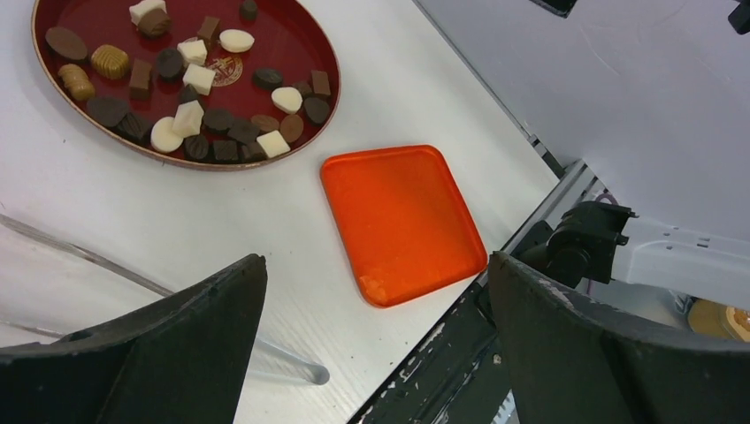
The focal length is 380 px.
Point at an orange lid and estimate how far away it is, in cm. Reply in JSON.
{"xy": [407, 230], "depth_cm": 46.6}
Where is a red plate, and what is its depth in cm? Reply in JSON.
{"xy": [293, 49], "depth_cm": 49.7}
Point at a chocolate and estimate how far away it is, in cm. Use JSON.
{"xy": [64, 40], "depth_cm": 35.6}
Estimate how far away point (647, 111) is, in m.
0.601
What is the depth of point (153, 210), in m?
0.351
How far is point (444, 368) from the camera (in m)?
0.418
